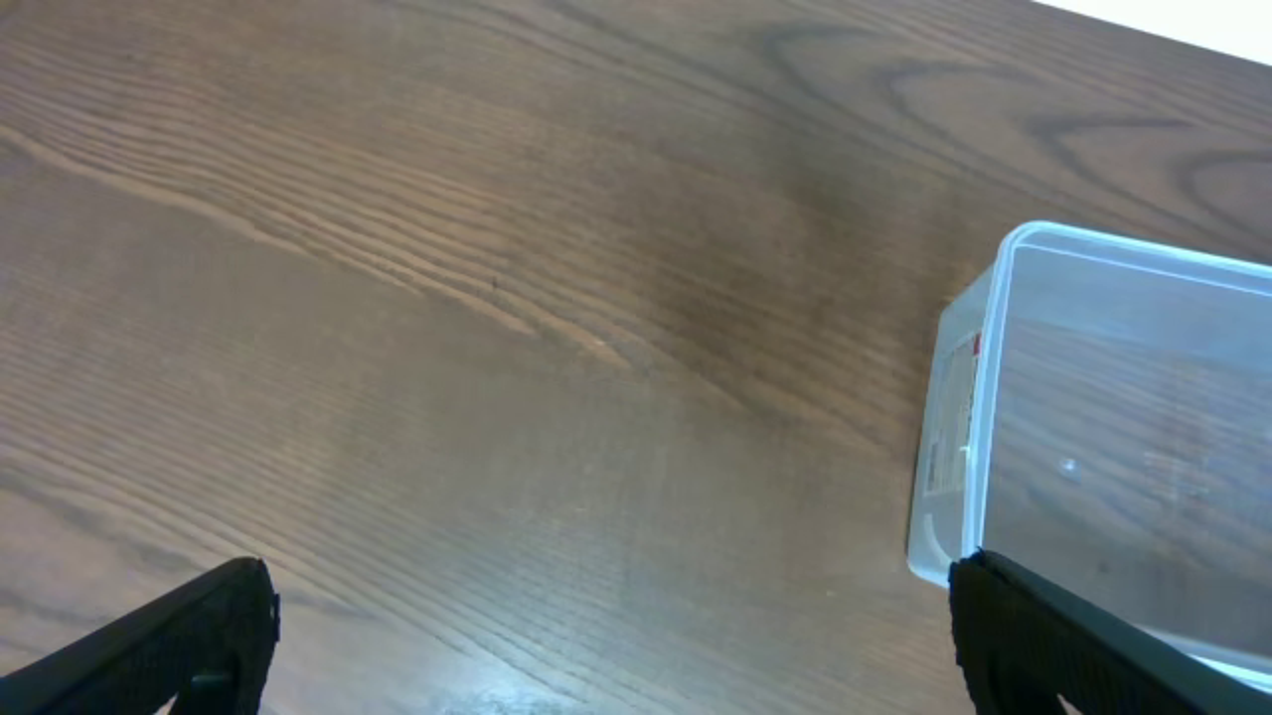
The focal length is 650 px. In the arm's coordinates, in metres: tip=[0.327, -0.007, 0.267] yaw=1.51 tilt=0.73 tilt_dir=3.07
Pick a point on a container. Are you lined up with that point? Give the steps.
Container: pixel (1094, 469)
Going straight down, the gripper lands at: (630, 552)
Error right in the picture ≈ 0.269 m
Error up in the picture ≈ 0.048 m
Picture right, in the arm's axes = (cos(yaw), sin(yaw)) = (cos(1.51), sin(1.51)) = (0.061, 0.998)
Picture up, in the arm's axes = (-sin(yaw), cos(yaw)) = (-0.998, 0.061)
Move = error right * picture right + error up * picture up = 0.269 * (0.061, 0.998) + 0.048 * (-0.998, 0.061) = (-0.031, 0.271) m
New position = tip + move = (0.327, -0.007) + (-0.031, 0.271) = (0.296, 0.264) m
Length of the move = sqrt((-0.031)^2 + 0.271^2) = 0.273 m
Lined up (within 0.02 m)? 0.273 >= 0.02, so no
